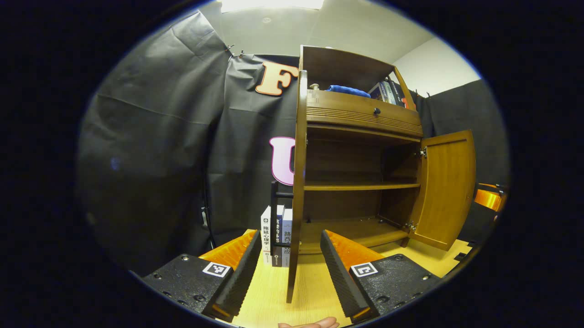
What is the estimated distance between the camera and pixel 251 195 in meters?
0.76

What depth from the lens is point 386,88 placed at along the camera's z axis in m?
0.56

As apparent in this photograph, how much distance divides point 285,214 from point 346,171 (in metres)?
0.46

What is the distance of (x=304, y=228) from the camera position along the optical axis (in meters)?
0.72

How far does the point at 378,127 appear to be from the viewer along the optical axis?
432 mm

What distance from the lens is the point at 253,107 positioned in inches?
28.27

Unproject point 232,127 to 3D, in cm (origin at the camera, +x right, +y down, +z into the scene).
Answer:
(-28.7, -21.9, 65.2)

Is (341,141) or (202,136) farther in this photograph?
(341,141)

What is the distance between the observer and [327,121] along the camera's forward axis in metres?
0.43

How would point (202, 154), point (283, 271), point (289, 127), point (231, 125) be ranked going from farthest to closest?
point (289, 127)
point (231, 125)
point (202, 154)
point (283, 271)

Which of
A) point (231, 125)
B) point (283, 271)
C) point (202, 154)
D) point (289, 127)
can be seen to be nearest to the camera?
point (283, 271)

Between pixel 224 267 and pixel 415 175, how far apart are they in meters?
0.74

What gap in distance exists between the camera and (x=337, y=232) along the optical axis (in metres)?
0.64

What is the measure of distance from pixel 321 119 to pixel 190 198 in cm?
59.9

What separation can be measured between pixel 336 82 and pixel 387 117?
53.7cm

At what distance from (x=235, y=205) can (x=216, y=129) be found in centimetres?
44.0

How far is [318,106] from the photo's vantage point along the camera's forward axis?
1.431 ft

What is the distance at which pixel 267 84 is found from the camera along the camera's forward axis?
766 mm

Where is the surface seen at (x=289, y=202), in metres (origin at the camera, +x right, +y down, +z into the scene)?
(-0.011, 0.231, 0.794)

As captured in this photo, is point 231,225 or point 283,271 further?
point 231,225

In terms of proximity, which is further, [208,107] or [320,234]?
[320,234]

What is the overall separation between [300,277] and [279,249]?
153 mm

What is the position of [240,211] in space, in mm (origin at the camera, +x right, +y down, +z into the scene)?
(-272, 273, 723)
